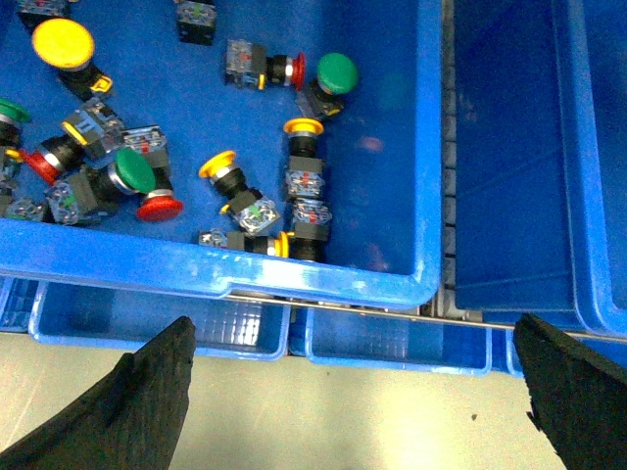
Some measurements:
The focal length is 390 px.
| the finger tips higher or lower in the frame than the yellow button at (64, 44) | lower |
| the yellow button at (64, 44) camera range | 0.287 m |
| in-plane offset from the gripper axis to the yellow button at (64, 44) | left by 0.193 m / up by 0.052 m |
